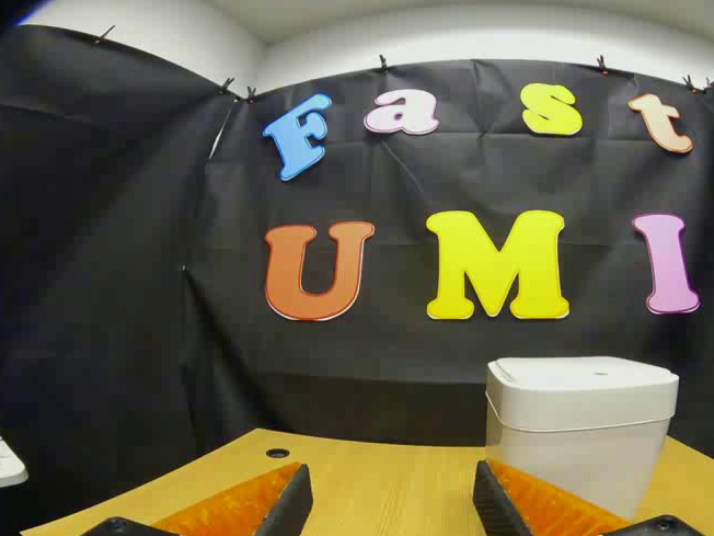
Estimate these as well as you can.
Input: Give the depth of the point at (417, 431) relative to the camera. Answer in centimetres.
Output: Approximately 65.9 centimetres
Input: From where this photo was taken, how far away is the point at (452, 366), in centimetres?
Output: Approximately 73.1 centimetres
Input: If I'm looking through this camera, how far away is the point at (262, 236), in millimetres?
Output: Approximately 990 millimetres
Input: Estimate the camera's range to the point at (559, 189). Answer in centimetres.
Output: Approximately 78.2 centimetres
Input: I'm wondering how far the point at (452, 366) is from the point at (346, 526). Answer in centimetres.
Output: Approximately 48.0 centimetres
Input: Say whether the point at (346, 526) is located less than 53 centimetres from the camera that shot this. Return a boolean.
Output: True
